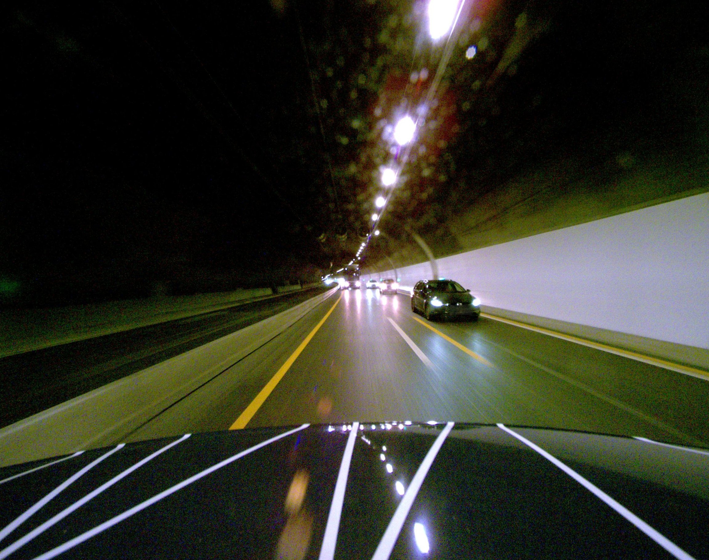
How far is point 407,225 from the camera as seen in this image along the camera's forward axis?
23145mm

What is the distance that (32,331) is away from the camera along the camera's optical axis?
8.50 meters

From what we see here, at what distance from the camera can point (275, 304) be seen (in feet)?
65.6

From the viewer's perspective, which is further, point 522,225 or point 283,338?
point 522,225

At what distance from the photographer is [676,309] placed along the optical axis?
234 inches

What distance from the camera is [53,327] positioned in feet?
29.7

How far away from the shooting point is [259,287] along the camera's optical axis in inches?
1136

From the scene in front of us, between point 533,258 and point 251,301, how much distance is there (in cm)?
1940

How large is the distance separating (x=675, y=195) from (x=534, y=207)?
3975 millimetres

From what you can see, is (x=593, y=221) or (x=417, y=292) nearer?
(x=593, y=221)

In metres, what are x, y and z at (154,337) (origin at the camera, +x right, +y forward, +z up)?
(-6.38, 9.05, -1.85)

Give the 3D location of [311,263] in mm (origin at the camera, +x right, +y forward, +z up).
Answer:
(-9071, 60683, 3549)

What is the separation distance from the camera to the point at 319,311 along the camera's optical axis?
15058 mm

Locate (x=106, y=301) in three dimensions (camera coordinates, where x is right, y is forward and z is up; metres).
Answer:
(-9.77, 11.18, -0.86)

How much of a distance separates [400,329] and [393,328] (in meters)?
0.21

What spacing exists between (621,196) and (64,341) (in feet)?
51.1

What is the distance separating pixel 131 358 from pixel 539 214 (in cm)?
1255

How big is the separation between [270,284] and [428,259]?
18.4 m

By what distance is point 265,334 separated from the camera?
708cm

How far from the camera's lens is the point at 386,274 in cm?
5618

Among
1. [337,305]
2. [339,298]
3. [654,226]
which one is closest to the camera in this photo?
[654,226]

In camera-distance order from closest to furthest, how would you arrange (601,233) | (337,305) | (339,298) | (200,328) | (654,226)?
1. (654,226)
2. (601,233)
3. (200,328)
4. (337,305)
5. (339,298)
